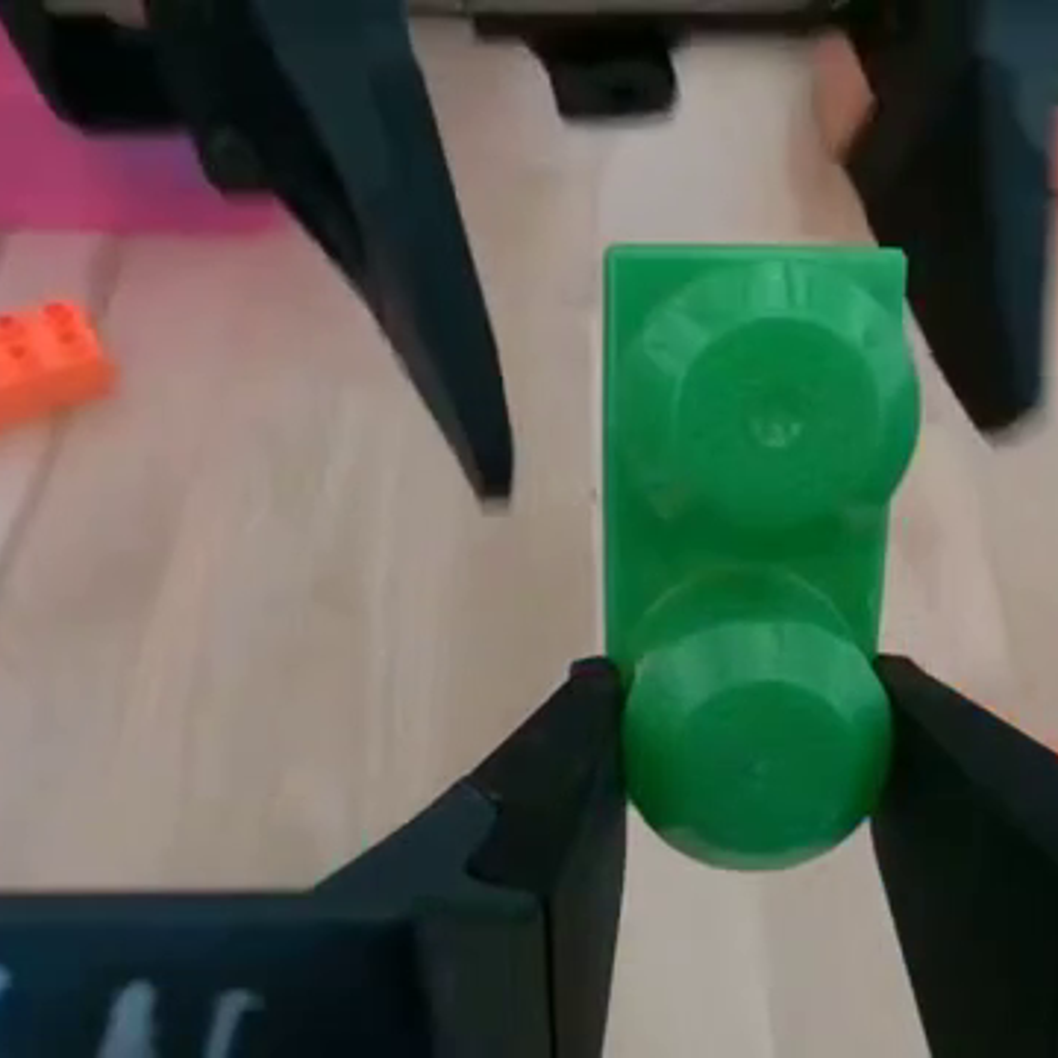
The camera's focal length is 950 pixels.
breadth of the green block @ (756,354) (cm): 2.9
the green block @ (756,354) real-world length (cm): 5.8
